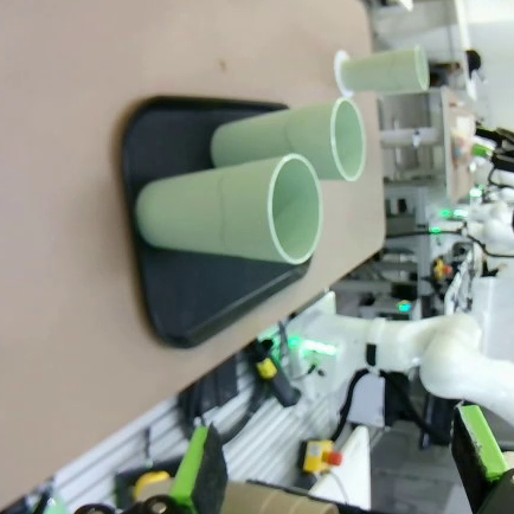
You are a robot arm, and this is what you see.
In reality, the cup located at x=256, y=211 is 0.071 meters wide.
